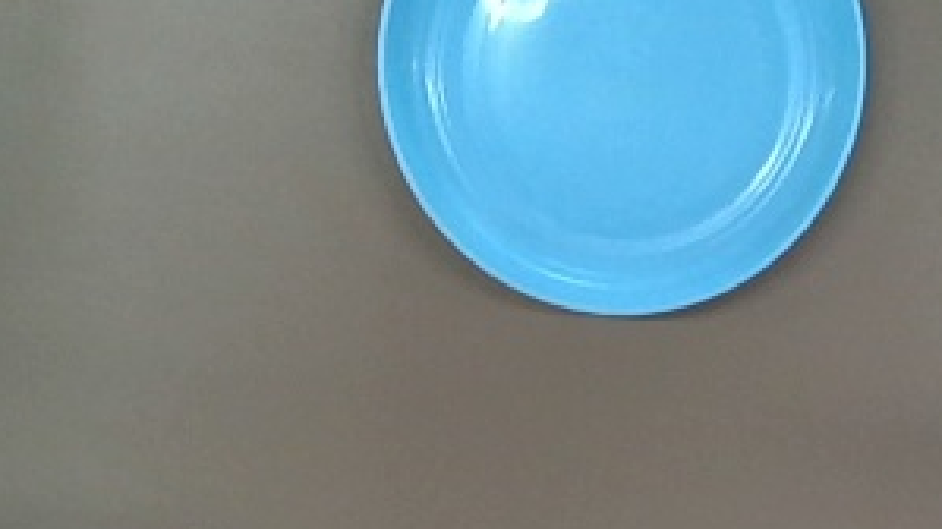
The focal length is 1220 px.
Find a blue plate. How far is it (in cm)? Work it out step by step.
Location: (625, 42)
Opposite edges: (379, 61), (864, 61)
Size in the image = 864 - 379 = 485 px
Physical size ≈ 20.1 cm
Depth = focal length * physical size / size in the image = 1220 * 20.1 / 485 = 50.6 cm
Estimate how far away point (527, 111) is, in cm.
52.0
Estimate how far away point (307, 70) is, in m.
0.521
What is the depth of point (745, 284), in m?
0.541
